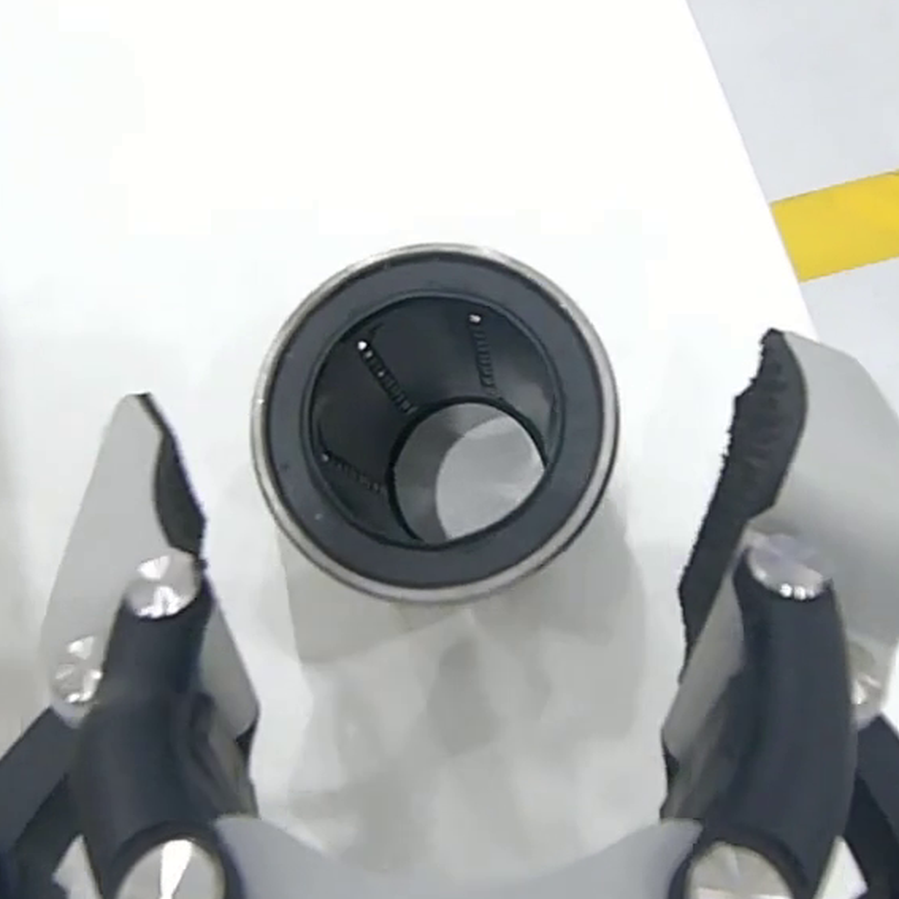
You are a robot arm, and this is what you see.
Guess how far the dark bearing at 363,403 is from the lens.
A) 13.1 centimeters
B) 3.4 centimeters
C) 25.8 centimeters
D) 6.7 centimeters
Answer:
A
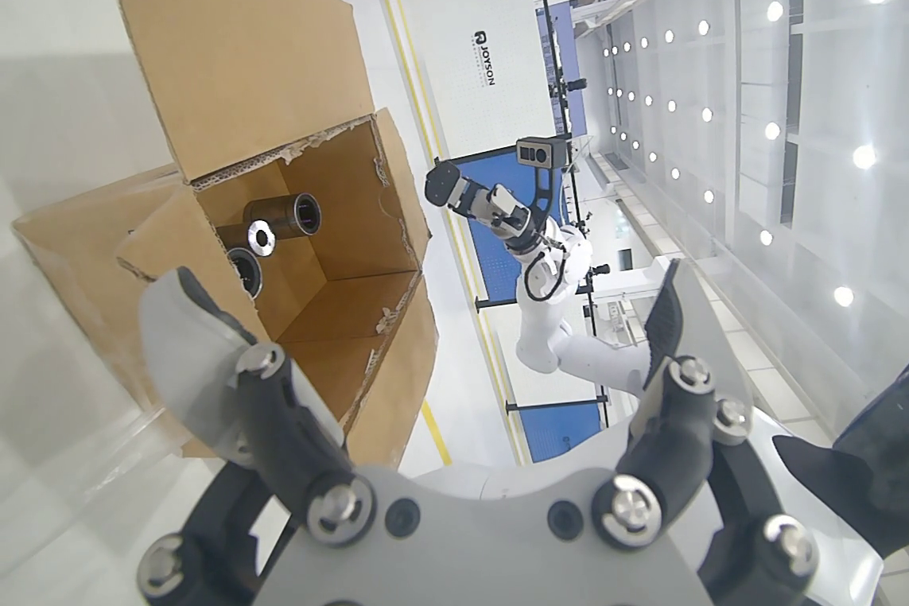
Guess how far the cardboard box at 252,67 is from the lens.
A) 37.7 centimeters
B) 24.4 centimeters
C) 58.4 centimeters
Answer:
B
